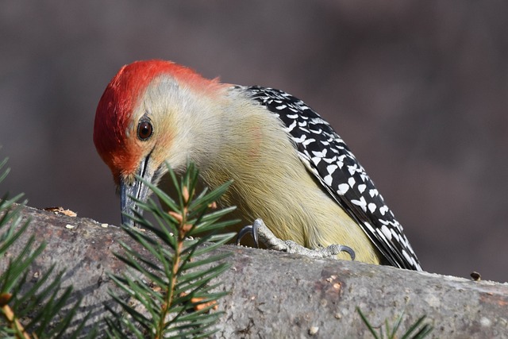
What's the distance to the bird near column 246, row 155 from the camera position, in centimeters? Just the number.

38.1

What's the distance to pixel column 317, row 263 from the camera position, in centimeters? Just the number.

25.4

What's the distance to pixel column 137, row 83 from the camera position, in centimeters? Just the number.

37.8

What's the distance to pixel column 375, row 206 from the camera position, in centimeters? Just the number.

40.4

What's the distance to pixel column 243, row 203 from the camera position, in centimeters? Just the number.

36.8

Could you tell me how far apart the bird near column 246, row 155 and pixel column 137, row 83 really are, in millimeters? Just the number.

52

